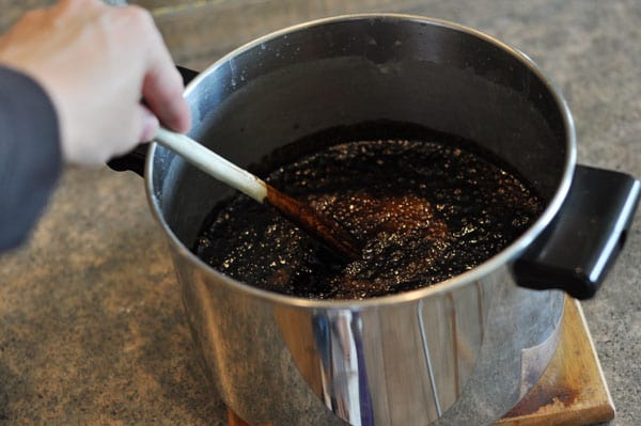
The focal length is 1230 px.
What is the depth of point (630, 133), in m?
1.021
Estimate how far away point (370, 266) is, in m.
0.839
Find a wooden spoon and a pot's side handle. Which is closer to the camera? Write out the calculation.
Wooden spoon: pixel (264, 194), depth ≈ 80.4 cm
Pot's side handle: pixel (581, 234), depth ≈ 69.5 cm
Depths: 69.5 < 80.4
Closer to the camera: pot's side handle
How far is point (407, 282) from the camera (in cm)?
82.1
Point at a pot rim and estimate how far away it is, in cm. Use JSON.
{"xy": [420, 292], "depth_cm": 65.6}
